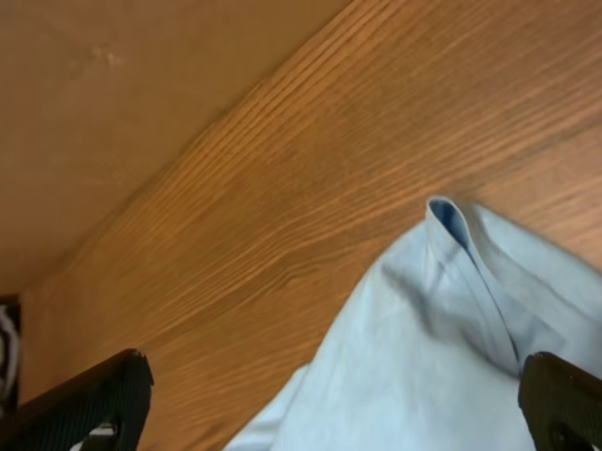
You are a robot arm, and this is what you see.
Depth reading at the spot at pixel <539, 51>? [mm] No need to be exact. approx. 217 mm
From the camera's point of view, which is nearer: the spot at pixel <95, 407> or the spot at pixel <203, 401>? the spot at pixel <95, 407>
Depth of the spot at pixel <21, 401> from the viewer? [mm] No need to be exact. approx. 602 mm
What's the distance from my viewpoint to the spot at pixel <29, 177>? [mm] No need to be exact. approx. 389 mm
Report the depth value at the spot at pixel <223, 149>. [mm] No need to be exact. approx. 383 mm
